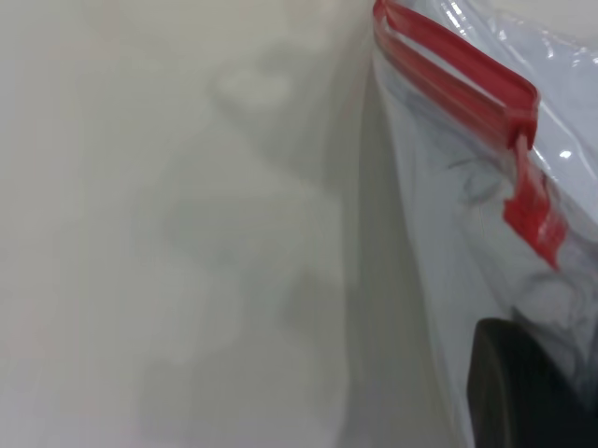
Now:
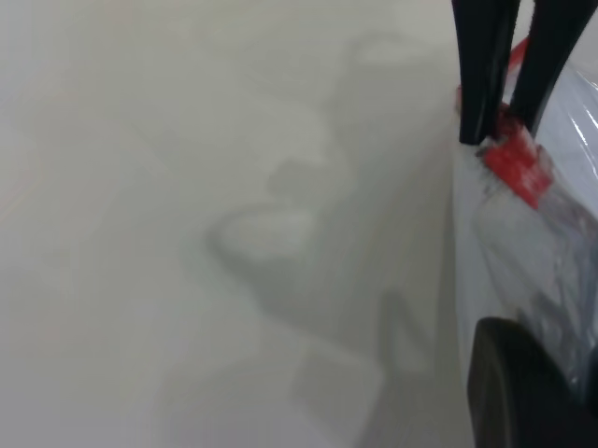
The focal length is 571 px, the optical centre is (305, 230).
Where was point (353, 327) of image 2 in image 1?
[313, 225]
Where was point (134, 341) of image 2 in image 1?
[97, 231]
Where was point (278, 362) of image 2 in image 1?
[239, 254]
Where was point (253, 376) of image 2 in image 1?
[214, 266]
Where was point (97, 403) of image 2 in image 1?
[59, 285]
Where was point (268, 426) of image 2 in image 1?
[227, 309]
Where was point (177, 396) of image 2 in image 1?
[139, 281]
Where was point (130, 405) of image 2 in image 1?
[91, 288]
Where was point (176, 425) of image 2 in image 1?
[137, 306]
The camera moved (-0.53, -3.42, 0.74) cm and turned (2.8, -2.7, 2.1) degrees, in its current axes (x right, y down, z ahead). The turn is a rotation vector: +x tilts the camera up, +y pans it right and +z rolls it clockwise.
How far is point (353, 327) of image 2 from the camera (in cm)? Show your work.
Same point in image 1: (313, 225)
Lens distortion: small
Without the rotation = (313, 225) rotated by (-2.8, 2.7, -2.1) degrees = (340, 252)
Disparity in y = 252 - 327 = -75 px
Pixels from centre = 252 - 230 = 22 px
Depth = (focal length * move down - pixels from centre * move ahead) / disparity = (571 * (-3.42) - 22 * 0.74) / (-75) = (-1952.82 - 16.28) / (-75) = -1969.1 / (-75) = 26.3 cm
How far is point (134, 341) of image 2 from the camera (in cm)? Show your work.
Same point in image 1: (97, 231)
Lens distortion: small
Without the rotation = (97, 231) rotated by (-2.8, 2.7, -2.1) degrees = (127, 266)
Disparity in y = 266 - 341 = -75 px
Pixels from centre = 266 - 230 = 36 px
Depth = (focal length * move down - pixels from centre * move ahead) / disparity = (571 * (-3.42) - 36 * 0.74) / (-75) = (-1952.82 - 26.64) / (-75) = -1979.46 / (-75) = 26.4 cm
